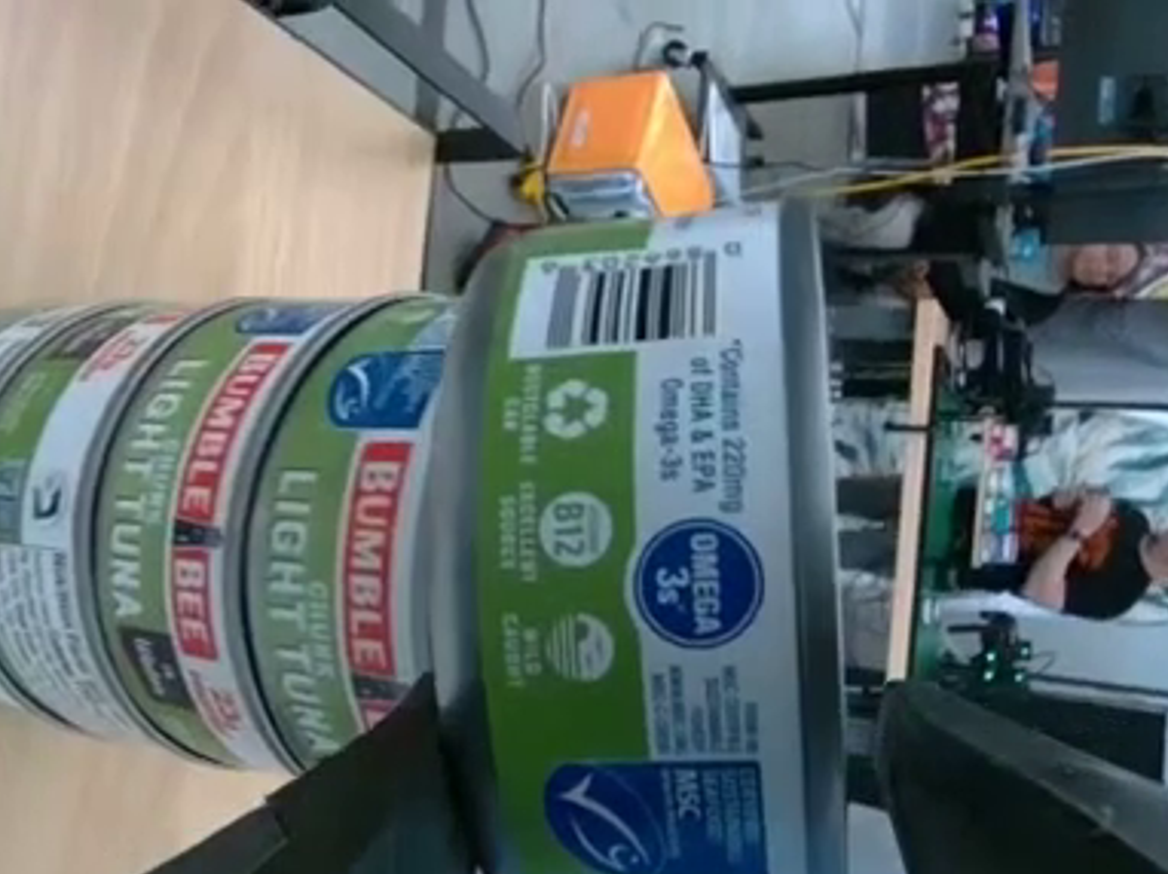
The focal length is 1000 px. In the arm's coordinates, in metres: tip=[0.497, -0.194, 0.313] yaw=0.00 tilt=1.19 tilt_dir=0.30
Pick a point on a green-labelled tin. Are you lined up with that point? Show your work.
Green-labelled tin: at (655, 579)
Going straight down, the gripper lands at: (272, 676)
Error right in the image ≈ -0.022 m (measured in the arm's xy plane; from this camera angle, the point appears right of the landing spot)
Error up in the image ≈ 0.018 m
Image right, in the arm's axes = (cos(yaw), sin(yaw)) = (cos(0.00), sin(0.00)) = (1.000, 0.000)
Image up, in the arm's axes = (-sin(yaw), cos(yaw)) = (0.000, 1.000)
Move = error right · image right + error up · image up = -0.022 · (1.000, 0.000) + 0.018 · (0.000, 1.000) = (-0.022, 0.018) m
Target = tip + move = (0.497, -0.194) + (-0.022, 0.018) = (0.475, -0.176) m
Length of the move = √((-0.022)² + 0.018²) = 0.028 m
Lined up (within 0.02 m)? 0.028 ≥ 0.02, so no
